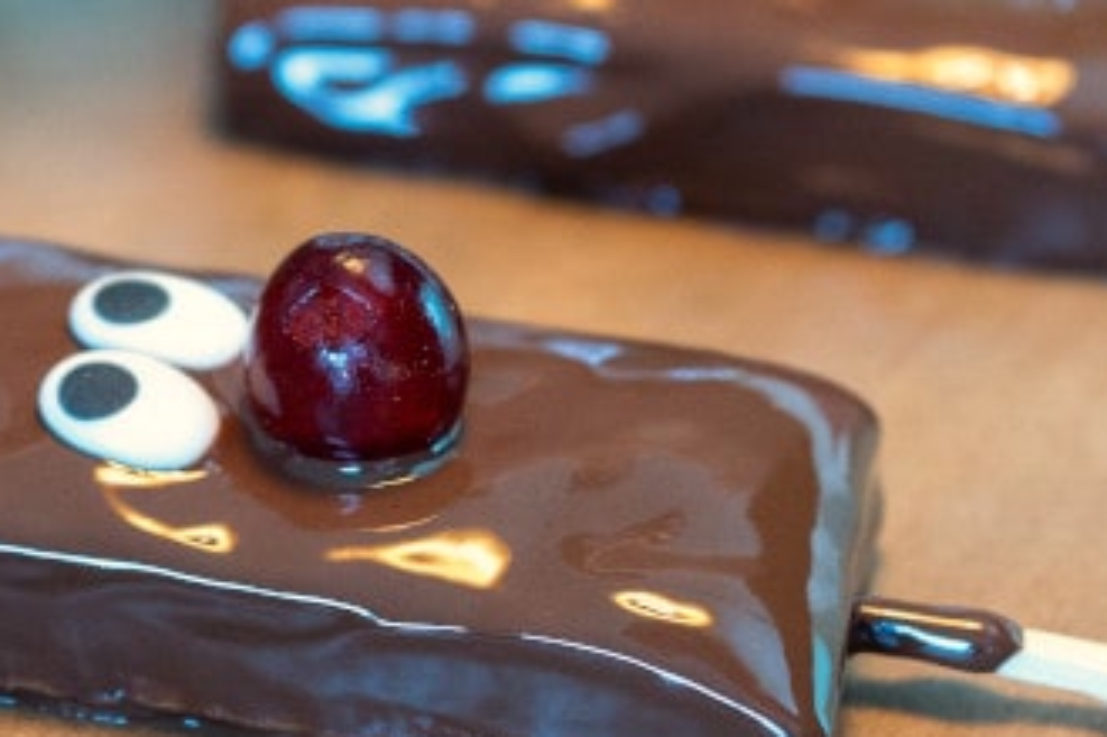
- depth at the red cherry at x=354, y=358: 308 millimetres.
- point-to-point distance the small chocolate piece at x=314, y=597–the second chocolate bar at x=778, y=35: 94 millimetres.
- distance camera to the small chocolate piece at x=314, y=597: 306 millimetres.
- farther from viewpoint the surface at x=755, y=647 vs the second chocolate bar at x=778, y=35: The second chocolate bar at x=778, y=35.
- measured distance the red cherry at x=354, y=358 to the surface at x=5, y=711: 38 millimetres.
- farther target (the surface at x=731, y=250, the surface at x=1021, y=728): The surface at x=731, y=250.
